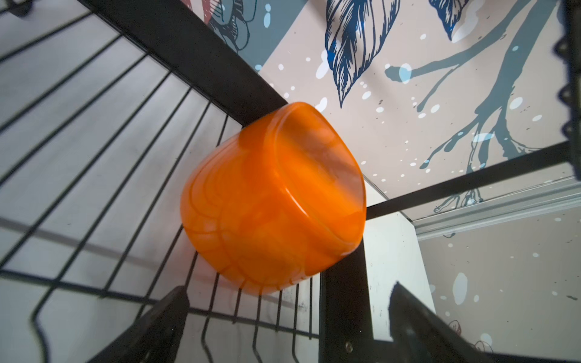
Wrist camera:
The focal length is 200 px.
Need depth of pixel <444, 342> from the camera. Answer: 6.3 centimetres.
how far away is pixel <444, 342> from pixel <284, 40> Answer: 33.2 centimetres.
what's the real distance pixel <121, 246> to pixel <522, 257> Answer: 65.9 centimetres.
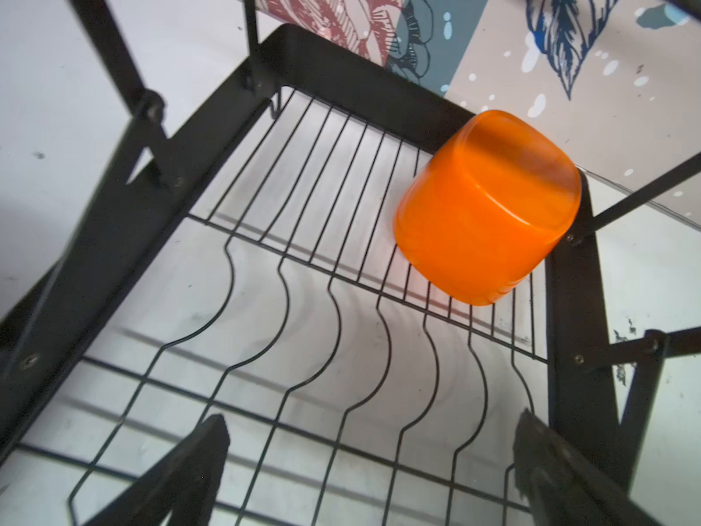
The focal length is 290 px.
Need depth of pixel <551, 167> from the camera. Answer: 18.0 centimetres.
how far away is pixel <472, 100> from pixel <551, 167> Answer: 24.9 centimetres.
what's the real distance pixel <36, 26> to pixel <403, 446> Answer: 42.8 centimetres.
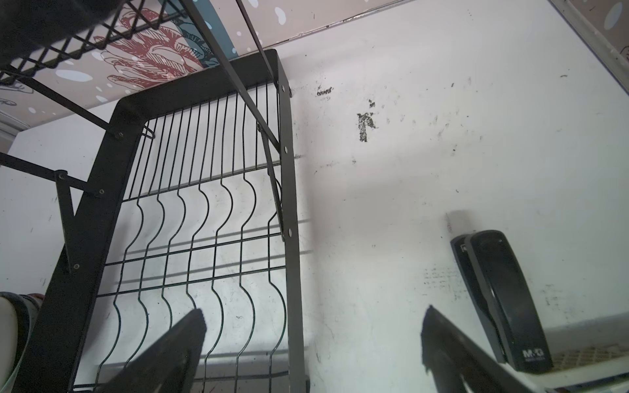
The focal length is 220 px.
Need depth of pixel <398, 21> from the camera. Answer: 37.3 centimetres.
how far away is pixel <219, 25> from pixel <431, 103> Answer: 41.4 centimetres.
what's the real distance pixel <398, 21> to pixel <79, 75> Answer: 67.9 centimetres.
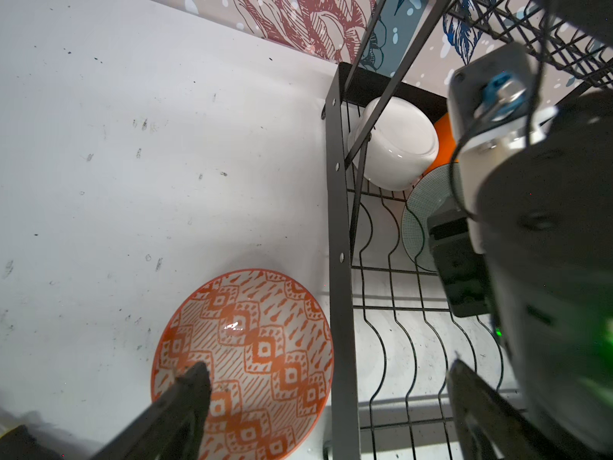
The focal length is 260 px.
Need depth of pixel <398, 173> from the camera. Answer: 27.8 centimetres.
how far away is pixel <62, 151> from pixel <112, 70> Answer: 11.7 centimetres.
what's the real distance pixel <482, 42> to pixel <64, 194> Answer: 64.8 centimetres.
